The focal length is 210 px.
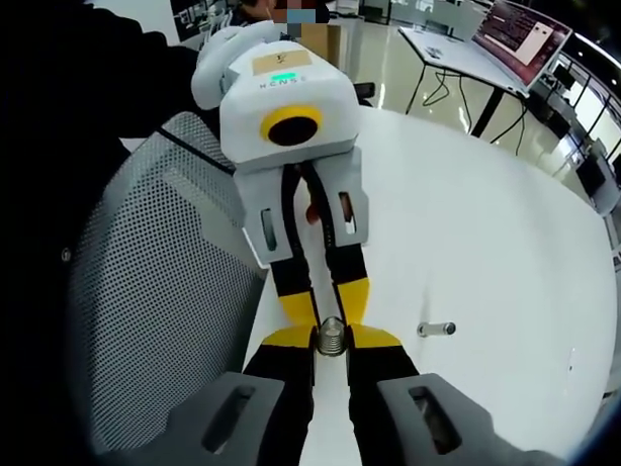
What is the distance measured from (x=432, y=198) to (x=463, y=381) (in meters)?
0.248

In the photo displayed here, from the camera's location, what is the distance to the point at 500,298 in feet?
0.625

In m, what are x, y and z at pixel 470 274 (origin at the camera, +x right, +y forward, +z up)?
(0.201, 0.211, -0.053)

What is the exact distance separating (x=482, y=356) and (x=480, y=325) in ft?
0.134

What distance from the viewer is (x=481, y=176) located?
0.280 meters

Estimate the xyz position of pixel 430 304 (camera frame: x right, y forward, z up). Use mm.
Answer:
(133, 203, -81)

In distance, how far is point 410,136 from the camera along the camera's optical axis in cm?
32.4

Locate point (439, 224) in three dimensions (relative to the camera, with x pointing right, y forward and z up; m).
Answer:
(0.169, 0.246, 0.011)

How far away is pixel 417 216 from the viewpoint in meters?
0.253

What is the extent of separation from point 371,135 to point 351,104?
28.3cm

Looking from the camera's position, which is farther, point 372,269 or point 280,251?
point 372,269

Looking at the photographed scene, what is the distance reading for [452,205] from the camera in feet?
0.845

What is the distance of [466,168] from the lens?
0.288m

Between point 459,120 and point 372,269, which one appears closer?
point 372,269

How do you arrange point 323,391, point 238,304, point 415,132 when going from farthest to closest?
1. point 415,132
2. point 238,304
3. point 323,391

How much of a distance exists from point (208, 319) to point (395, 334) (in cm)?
19.3

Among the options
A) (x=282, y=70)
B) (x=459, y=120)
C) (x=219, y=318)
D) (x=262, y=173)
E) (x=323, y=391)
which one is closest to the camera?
(x=282, y=70)

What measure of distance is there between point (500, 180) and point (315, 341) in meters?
0.422

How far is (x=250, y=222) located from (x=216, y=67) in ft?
0.303

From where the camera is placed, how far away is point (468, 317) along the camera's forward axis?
188 millimetres

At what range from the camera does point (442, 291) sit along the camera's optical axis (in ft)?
0.681

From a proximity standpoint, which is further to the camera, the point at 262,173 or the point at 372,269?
the point at 372,269

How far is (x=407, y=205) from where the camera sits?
0.858 ft
